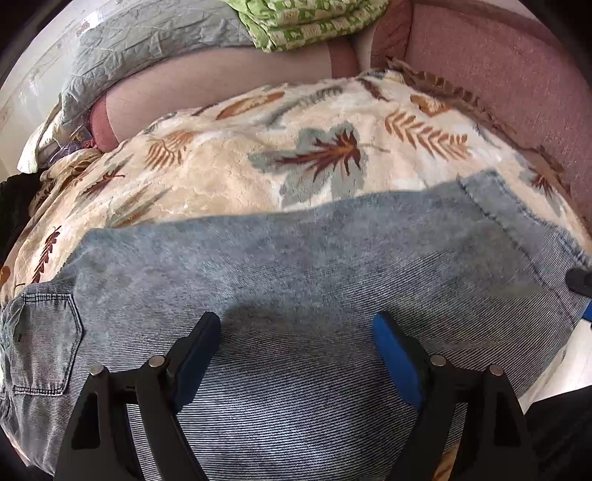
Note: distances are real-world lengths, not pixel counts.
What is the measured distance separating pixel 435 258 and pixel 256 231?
0.115 m

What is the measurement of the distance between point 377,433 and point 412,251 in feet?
0.346

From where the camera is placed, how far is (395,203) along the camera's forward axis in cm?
15.2

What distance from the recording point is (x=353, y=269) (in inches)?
5.01

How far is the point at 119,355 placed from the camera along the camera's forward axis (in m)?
0.101

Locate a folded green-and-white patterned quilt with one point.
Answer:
[311, 22]

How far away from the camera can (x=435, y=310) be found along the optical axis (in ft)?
0.339

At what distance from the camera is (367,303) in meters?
0.115

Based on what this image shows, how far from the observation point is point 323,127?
10.31 inches

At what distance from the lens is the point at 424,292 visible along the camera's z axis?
0.111 metres

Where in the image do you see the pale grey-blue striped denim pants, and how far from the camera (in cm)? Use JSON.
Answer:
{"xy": [314, 281], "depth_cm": 12.5}

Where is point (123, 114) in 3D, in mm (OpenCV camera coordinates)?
(-452, -367, 383)

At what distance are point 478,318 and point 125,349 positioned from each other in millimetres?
211

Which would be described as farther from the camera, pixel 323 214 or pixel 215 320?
pixel 323 214

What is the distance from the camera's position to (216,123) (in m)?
0.311

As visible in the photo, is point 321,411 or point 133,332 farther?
point 133,332

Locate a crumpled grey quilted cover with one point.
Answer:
[147, 44]

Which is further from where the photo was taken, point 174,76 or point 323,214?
point 174,76

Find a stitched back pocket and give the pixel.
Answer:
(44, 351)

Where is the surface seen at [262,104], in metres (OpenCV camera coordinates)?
(-0.060, -0.277, 0.353)

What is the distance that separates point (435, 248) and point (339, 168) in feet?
0.399
